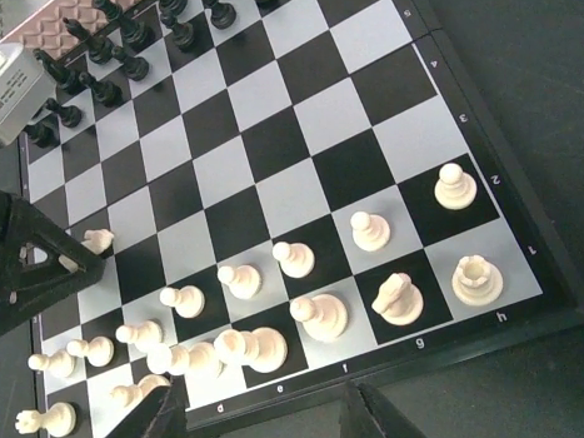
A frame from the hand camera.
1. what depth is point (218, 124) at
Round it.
27 cm
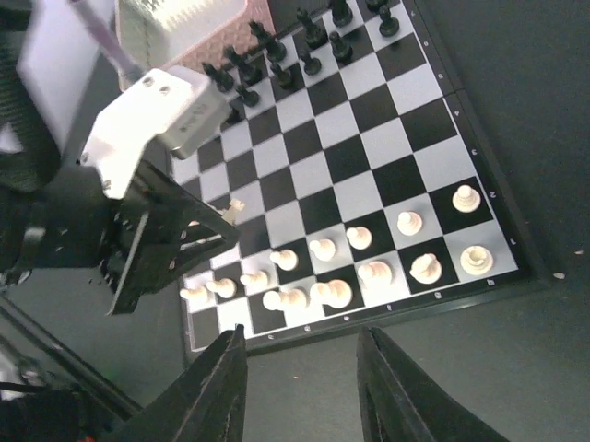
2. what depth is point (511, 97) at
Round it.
25 cm
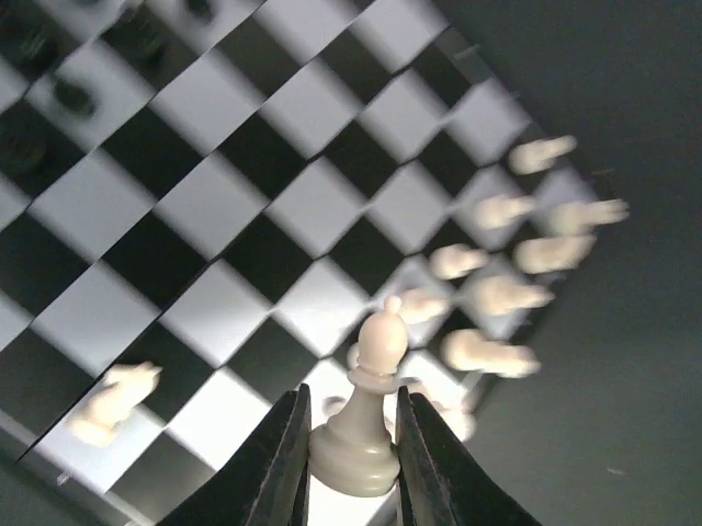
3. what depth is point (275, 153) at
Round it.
19 cm
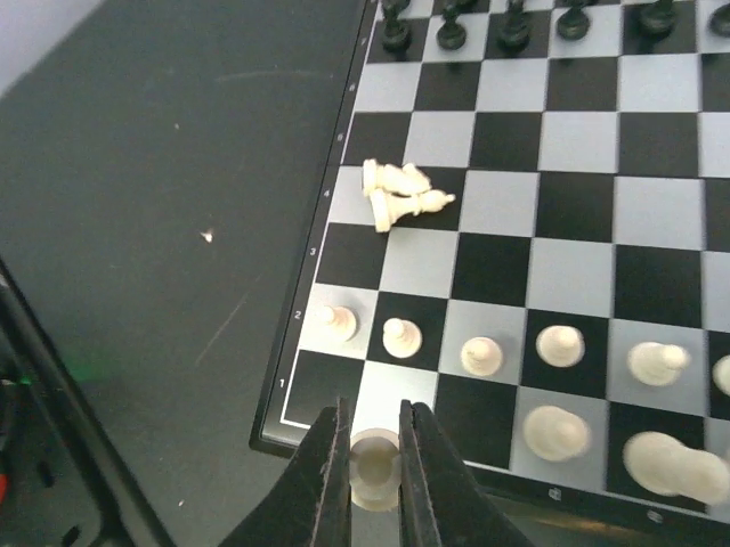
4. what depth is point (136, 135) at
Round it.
30 cm
